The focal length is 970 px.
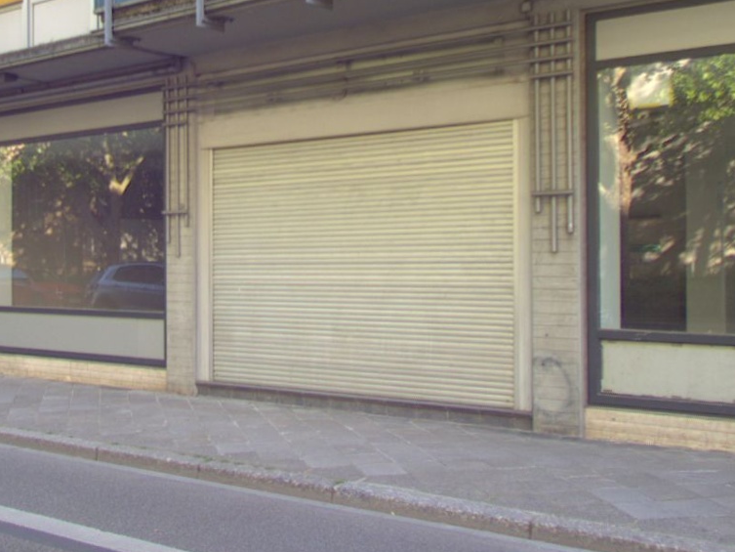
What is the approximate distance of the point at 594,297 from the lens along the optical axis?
8480 millimetres

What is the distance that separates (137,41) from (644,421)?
5533mm

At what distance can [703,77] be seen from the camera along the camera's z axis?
918 centimetres

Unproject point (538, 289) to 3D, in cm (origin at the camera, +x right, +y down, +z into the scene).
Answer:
(135, 11, 853)

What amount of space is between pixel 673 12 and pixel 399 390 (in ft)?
12.4

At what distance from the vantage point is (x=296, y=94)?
31.3 feet

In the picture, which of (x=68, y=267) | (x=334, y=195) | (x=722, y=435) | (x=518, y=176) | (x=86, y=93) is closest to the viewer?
(x=722, y=435)

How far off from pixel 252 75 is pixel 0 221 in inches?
193

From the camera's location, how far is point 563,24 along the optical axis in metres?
8.34

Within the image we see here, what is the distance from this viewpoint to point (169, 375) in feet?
34.4

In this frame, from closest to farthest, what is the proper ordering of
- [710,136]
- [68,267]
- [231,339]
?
1. [231,339]
2. [710,136]
3. [68,267]

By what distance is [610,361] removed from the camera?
8.39 m

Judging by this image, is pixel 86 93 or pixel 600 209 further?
pixel 86 93

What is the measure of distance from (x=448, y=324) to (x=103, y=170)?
40.6 ft

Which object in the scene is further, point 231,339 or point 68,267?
point 68,267

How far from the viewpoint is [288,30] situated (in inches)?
370

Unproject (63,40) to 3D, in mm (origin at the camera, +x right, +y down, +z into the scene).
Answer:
(-3671, -2799, 11385)

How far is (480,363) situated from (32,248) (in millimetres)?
12051

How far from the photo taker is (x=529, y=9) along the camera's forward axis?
8.54m

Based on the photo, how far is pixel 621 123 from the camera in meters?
8.96

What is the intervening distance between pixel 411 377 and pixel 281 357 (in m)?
1.41

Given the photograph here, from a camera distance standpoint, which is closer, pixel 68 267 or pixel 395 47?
pixel 395 47

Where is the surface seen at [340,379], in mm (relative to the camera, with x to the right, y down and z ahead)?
(-280, 958, 9533)
